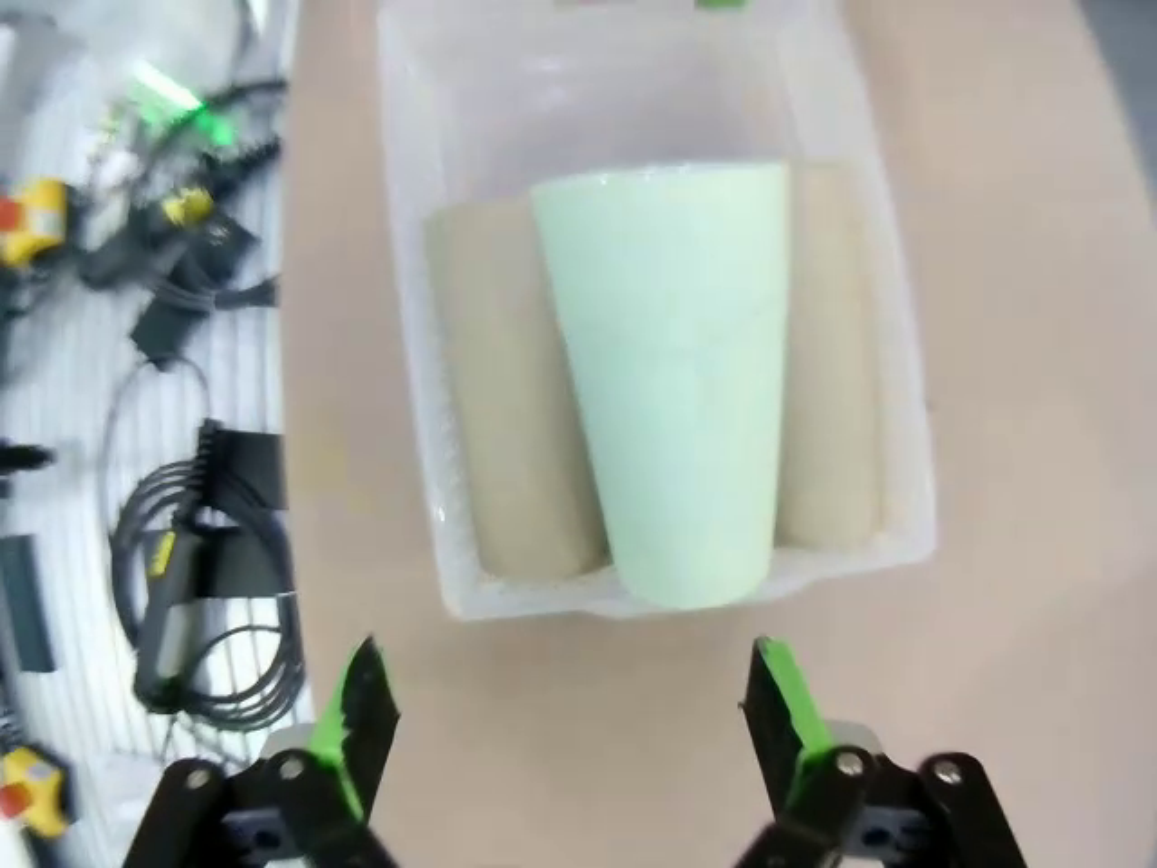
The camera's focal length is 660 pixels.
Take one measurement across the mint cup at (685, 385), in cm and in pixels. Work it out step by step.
Real size ≈ 6.8 cm
Opposite edges: (575, 394), (784, 378)
Size in the image = √((784 − 575)² + (394 − 378)²) = 210 px
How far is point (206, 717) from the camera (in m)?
0.491
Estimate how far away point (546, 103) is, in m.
0.337
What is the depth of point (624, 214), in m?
0.170
